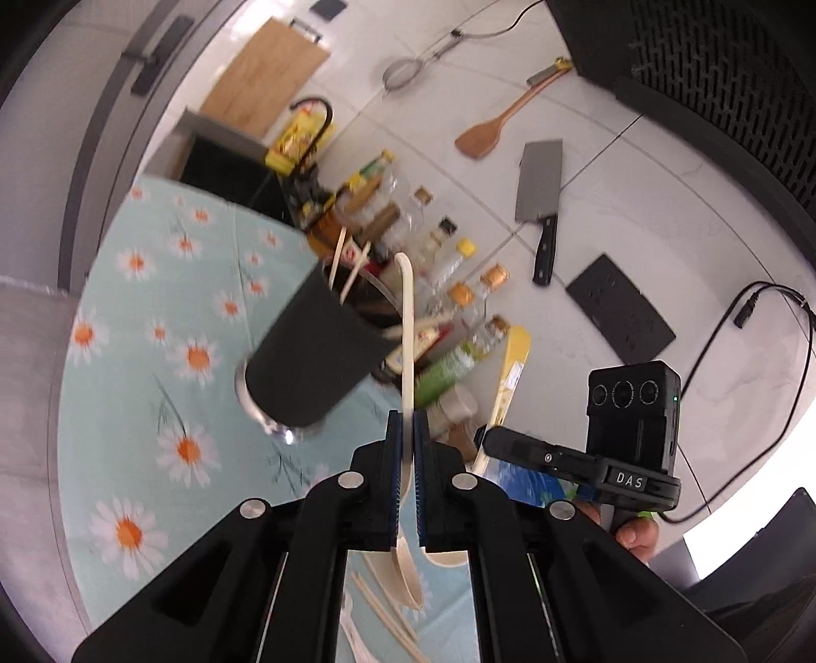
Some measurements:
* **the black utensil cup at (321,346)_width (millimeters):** 96
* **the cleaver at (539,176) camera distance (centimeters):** 47.1
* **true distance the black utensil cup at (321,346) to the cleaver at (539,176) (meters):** 0.480
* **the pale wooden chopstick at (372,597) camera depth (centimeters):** 22.8
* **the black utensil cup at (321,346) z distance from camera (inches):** 9.8
